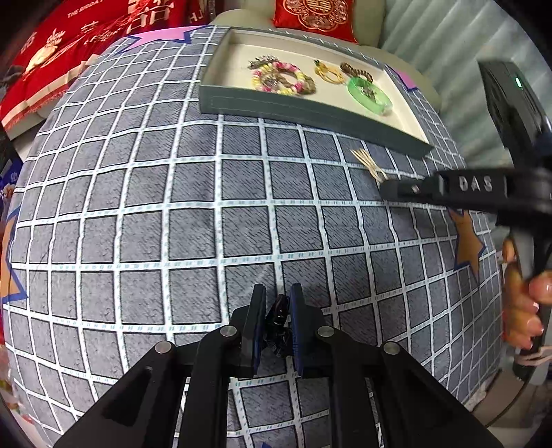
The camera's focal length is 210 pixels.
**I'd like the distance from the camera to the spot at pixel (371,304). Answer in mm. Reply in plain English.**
From where the picture was taken, the spot at pixel (371,304) is about 149 mm away.

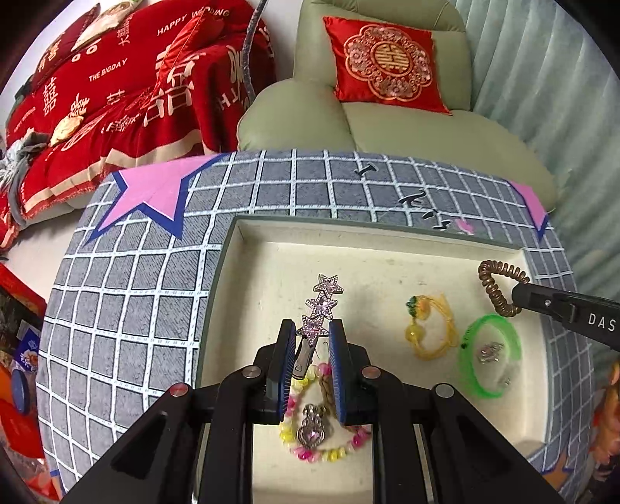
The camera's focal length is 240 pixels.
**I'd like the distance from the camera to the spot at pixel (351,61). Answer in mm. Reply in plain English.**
From where the picture was taken, the spot at pixel (351,61) is about 542 mm away.

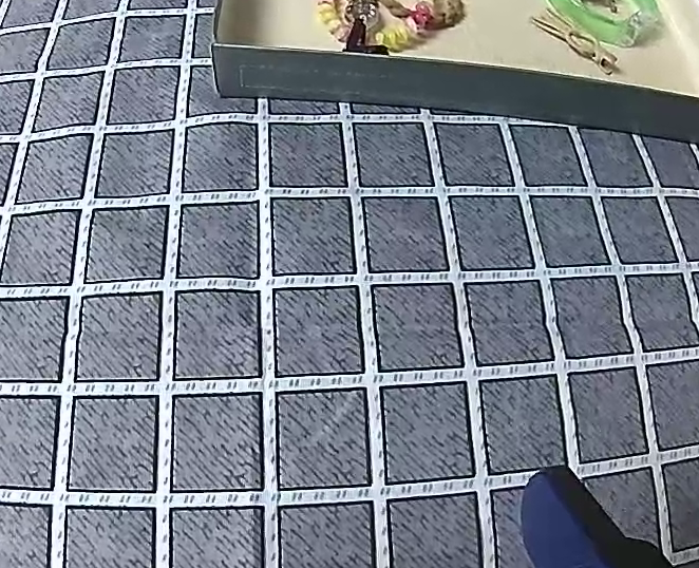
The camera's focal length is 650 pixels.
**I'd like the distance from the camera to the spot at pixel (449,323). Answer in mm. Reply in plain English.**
From where the picture was taken, the spot at pixel (449,323) is about 264 mm away.

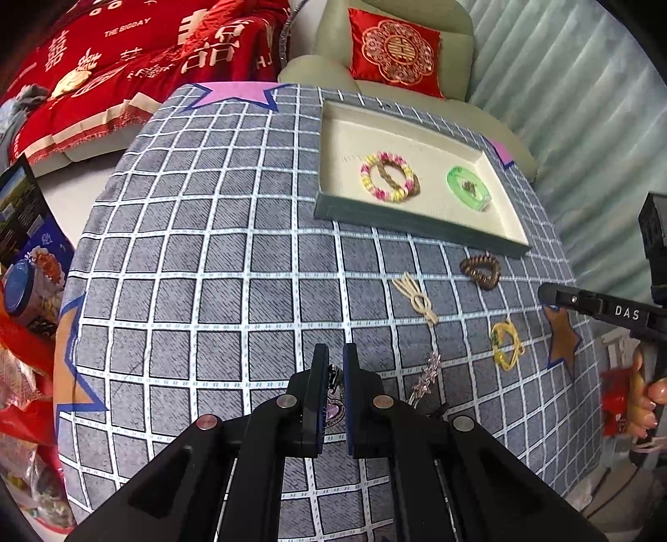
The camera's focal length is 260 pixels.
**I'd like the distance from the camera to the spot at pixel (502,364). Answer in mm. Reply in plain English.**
From where the picture was taken, the spot at pixel (502,364) is about 222 mm away.

